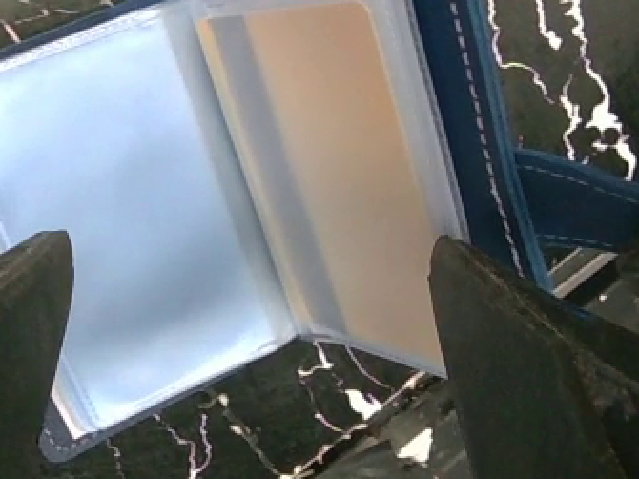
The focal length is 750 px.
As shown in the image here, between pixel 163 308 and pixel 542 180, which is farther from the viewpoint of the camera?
pixel 163 308

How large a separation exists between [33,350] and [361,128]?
2.88 inches

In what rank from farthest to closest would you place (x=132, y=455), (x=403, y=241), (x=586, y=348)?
1. (x=132, y=455)
2. (x=403, y=241)
3. (x=586, y=348)

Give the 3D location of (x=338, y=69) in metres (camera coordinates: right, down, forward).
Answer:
(0.004, -0.033, 0.143)

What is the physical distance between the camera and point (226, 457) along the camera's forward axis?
0.737 ft

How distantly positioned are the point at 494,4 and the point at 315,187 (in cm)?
8.3

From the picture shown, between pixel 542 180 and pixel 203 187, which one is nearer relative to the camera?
pixel 542 180

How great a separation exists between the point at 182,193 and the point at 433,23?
0.081 m

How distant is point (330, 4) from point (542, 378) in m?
0.077

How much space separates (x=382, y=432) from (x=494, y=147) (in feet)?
0.456

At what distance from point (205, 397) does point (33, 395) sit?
96 mm

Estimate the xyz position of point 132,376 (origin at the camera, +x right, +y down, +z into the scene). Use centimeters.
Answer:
(-4.8, 3.5, 19.3)

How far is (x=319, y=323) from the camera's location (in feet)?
0.660

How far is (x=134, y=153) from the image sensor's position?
174mm

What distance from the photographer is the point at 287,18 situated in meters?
0.147

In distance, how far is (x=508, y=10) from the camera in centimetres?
21.0

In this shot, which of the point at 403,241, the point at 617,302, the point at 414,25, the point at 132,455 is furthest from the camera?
the point at 617,302

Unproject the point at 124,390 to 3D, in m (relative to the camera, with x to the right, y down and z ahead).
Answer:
(-0.050, 0.039, 0.194)

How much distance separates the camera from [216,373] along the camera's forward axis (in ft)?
0.666

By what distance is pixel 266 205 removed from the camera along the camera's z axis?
18.6cm

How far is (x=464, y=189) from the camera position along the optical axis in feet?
0.462

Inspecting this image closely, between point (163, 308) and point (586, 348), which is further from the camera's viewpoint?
point (163, 308)

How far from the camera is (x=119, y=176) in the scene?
175 millimetres
